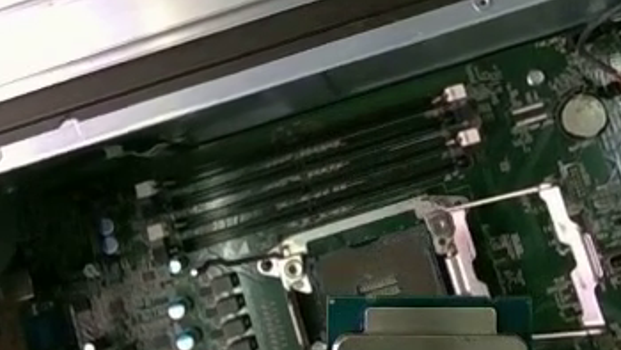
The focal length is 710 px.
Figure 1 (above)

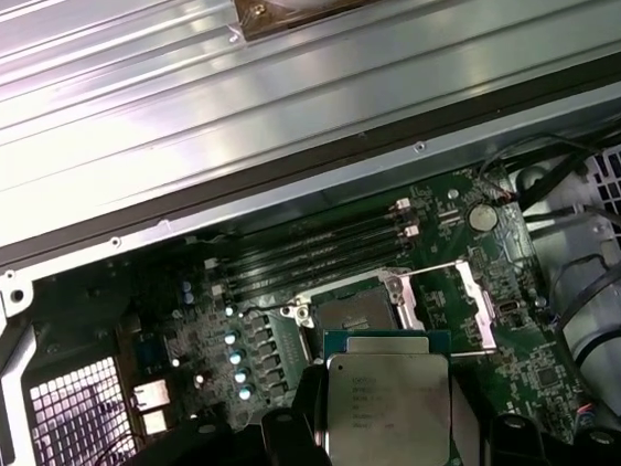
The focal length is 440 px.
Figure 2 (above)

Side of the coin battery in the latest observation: right.
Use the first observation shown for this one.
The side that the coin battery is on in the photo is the right.
